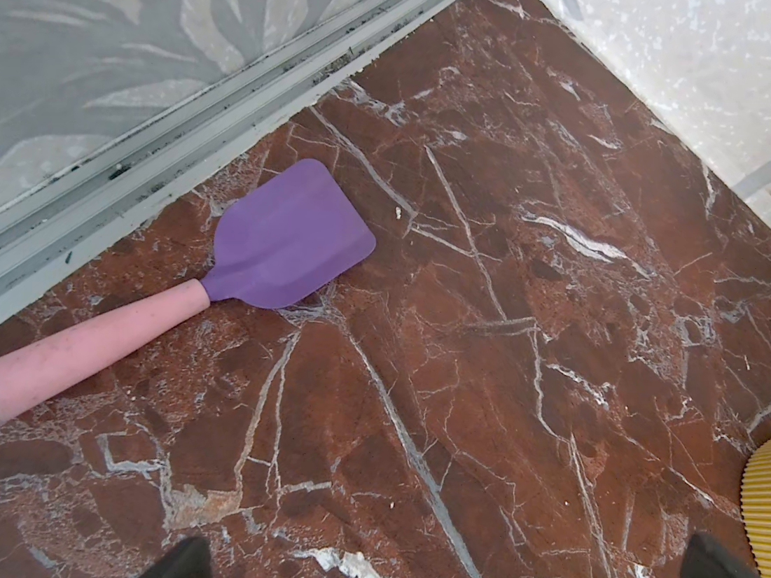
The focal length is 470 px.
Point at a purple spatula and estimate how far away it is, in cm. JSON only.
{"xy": [290, 236], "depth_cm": 28.4}
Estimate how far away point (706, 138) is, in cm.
49.8
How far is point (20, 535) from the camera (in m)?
0.215
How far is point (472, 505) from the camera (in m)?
0.289
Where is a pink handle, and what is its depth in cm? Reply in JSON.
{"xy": [19, 378], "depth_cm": 20.9}
